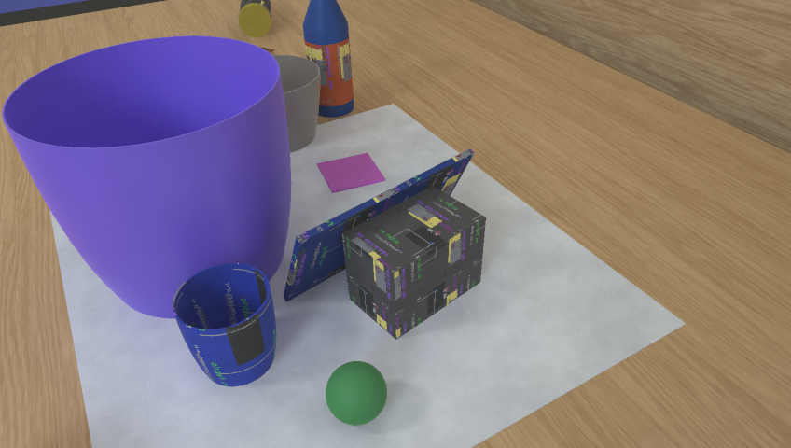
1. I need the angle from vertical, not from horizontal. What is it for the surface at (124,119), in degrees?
3
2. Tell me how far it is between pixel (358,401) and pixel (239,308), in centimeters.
13.1
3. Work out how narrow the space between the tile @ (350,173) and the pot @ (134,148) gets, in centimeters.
6.9
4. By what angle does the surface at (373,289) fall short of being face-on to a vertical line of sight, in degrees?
90
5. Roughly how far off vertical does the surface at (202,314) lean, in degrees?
5
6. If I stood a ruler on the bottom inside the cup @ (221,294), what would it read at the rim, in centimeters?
6.0
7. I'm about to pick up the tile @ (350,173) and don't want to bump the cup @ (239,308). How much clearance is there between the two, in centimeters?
18.7
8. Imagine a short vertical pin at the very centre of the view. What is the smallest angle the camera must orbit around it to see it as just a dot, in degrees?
52
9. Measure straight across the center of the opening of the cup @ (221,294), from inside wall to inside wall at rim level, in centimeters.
6.1
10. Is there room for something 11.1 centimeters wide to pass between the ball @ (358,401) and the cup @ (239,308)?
no
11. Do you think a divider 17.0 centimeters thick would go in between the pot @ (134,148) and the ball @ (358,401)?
no
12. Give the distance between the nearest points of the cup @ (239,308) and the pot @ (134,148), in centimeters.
0.8
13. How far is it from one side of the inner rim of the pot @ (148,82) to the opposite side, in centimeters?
18.4
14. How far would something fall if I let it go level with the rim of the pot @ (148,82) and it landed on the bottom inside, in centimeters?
15.8
